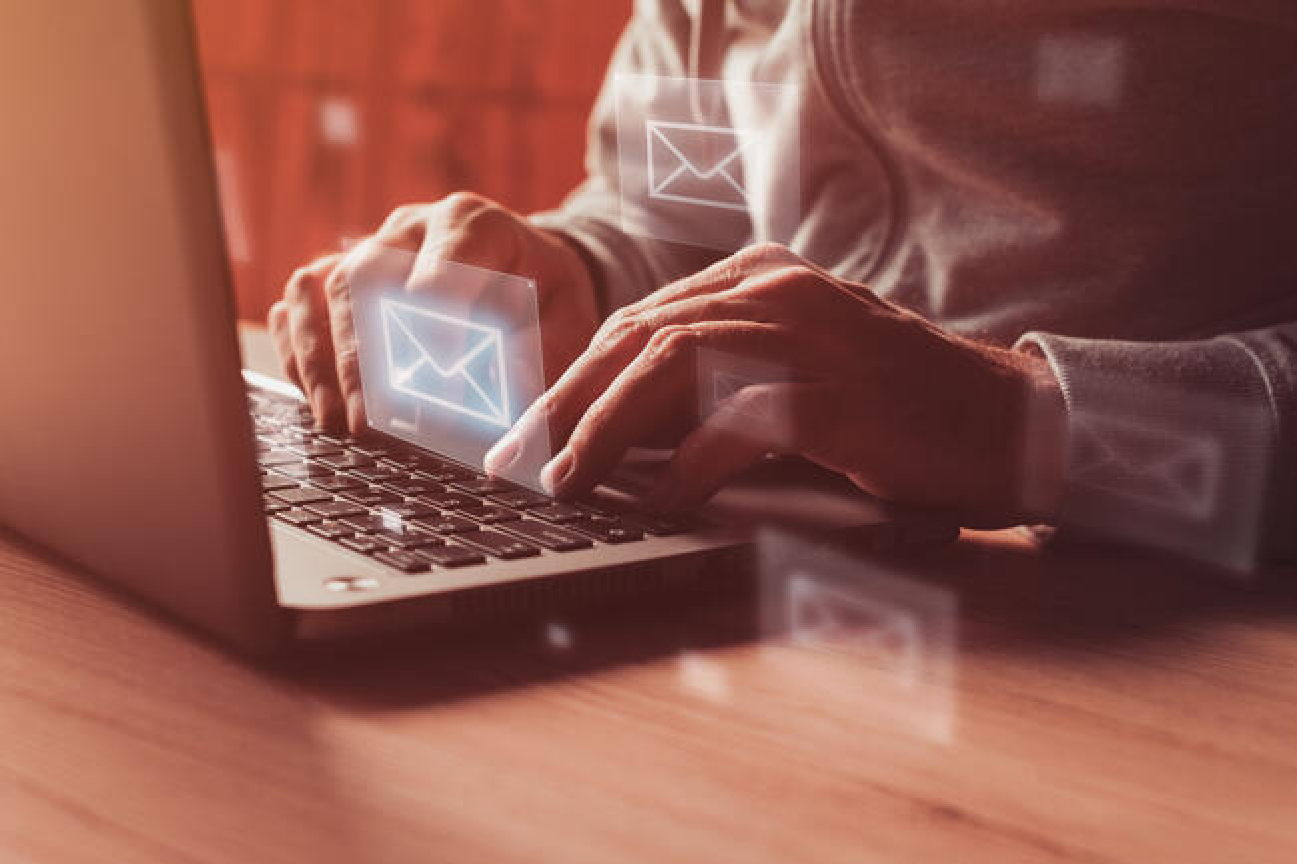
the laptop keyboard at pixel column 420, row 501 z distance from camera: 72cm
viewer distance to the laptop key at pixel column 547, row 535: 68cm
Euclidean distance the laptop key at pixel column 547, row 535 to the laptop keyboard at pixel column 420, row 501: 6cm
